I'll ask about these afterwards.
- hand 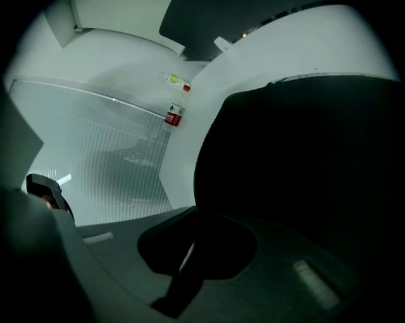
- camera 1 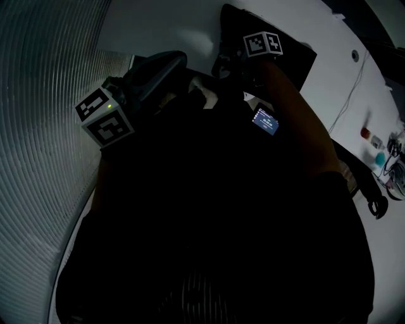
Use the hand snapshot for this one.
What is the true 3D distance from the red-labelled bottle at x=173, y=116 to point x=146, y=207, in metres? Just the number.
0.582

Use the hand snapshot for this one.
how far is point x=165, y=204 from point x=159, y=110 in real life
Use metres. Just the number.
0.603

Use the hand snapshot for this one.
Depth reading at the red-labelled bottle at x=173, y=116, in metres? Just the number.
0.389

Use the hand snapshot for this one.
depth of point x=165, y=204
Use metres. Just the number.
0.607

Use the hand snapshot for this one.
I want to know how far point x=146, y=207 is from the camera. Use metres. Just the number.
0.546

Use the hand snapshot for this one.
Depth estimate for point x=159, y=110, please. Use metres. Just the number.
0.478

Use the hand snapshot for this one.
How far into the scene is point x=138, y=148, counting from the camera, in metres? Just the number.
0.475

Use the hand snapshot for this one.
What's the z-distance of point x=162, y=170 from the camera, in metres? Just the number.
0.468

